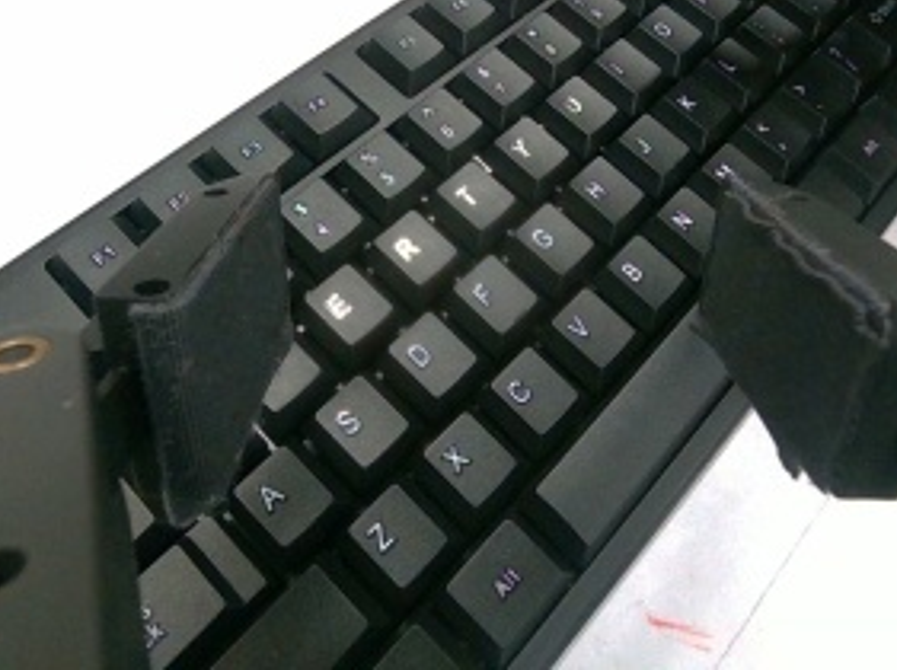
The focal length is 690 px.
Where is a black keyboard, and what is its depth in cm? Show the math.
Position in the image: (502, 145)
Edge pixels: (347, 38), (666, 512)
Size in pixels = sqrt((666 - 347)**2 + (512 - 38)**2) = 571 px
True size ~ 13.2 cm
Depth = focal length * true size / size in pixels = 690 * 13.2 / 571 = 16.0 cm
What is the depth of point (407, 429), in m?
0.132
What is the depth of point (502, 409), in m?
0.137
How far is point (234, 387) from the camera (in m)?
0.092
